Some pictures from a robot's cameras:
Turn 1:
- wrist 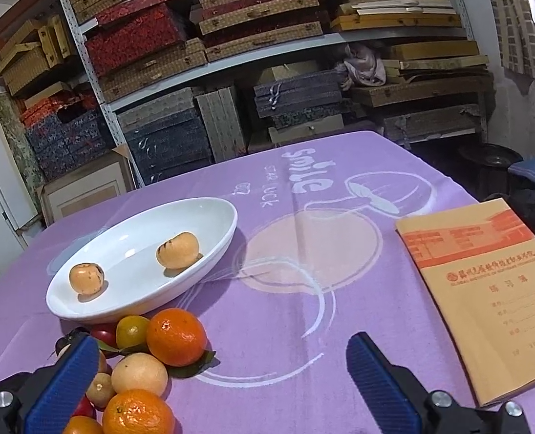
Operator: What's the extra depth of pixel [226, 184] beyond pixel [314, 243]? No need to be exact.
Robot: 0.25 meters
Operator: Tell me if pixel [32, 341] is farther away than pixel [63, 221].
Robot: no
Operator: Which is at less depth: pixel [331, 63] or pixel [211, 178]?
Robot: pixel [211, 178]
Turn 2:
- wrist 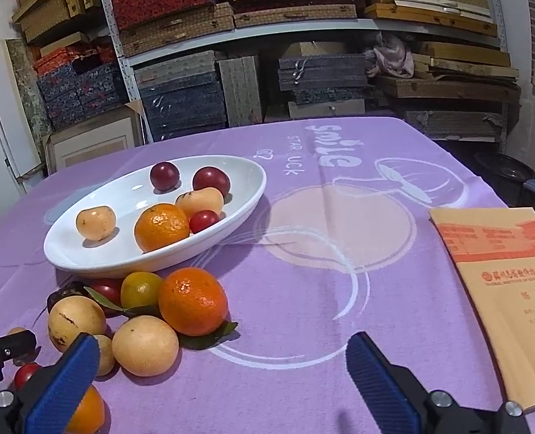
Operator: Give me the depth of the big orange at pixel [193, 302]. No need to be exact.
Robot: 0.17 meters
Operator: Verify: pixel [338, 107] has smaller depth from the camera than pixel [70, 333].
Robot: no
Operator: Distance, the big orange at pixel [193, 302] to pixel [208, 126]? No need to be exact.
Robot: 1.33 meters
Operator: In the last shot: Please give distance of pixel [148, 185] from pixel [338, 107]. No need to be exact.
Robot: 1.10 meters
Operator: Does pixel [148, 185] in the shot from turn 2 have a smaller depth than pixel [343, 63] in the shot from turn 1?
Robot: yes
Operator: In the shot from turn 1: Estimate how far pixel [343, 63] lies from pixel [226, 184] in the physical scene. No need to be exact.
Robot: 1.13 meters
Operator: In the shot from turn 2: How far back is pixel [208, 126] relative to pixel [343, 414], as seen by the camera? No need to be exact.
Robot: 1.25 meters
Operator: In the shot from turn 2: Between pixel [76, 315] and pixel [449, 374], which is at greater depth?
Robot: pixel [76, 315]
